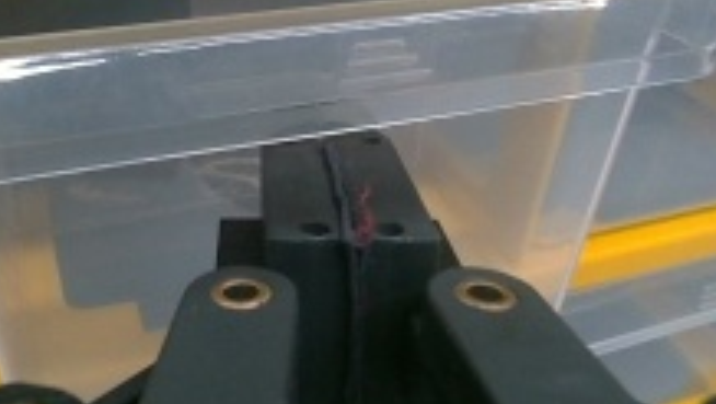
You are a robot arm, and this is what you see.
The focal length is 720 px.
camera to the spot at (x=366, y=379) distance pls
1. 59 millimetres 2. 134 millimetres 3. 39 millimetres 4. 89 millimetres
4.
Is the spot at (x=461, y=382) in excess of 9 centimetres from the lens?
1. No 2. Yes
1.
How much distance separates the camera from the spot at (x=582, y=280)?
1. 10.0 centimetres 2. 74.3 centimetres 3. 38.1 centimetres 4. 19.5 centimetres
4.
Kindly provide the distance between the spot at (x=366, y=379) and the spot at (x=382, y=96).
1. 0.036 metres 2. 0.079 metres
1.
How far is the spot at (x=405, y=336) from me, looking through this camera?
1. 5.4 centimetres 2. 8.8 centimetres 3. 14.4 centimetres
2.
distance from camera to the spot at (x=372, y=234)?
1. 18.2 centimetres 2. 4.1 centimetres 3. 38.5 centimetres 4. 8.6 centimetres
4.
